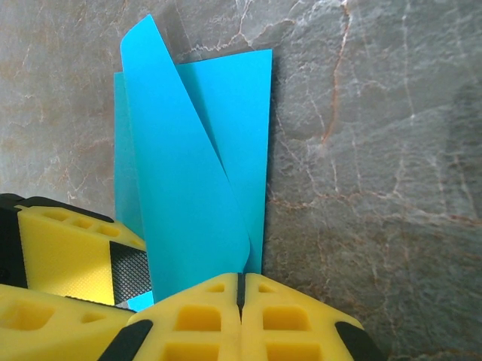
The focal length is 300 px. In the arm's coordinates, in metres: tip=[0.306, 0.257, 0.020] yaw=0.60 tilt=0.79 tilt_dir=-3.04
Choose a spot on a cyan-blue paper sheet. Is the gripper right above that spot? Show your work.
Cyan-blue paper sheet: at (191, 120)
Spot straight below the gripper: (252, 284)
Error right in the picture ≈ -0.022 m
Error up in the picture ≈ 0.054 m
Picture right, in the arm's axes = (cos(yaw), sin(yaw)) = (cos(0.60), sin(0.60)) = (0.825, 0.565)
Picture up, in the arm's axes = (-sin(yaw), cos(yaw)) = (-0.565, 0.825)
Move = error right × picture right + error up × picture up = -0.022 × (0.825, 0.565) + 0.054 × (-0.565, 0.825) = (-0.049, 0.032) m
New position = tip + move = (0.306, 0.257) + (-0.049, 0.032) = (0.257, 0.289) m
Distance to move = √((-0.049)² + 0.032²) = 0.059 m
Lined up (within 0.02 m)? 0.059 ≥ 0.02, so no
